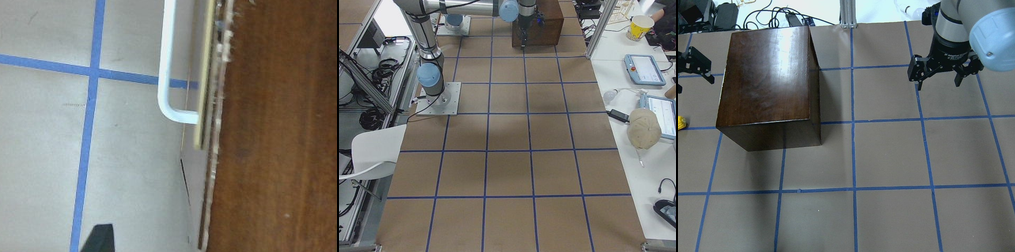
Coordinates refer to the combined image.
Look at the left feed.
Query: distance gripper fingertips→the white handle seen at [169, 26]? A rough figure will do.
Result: 179 mm
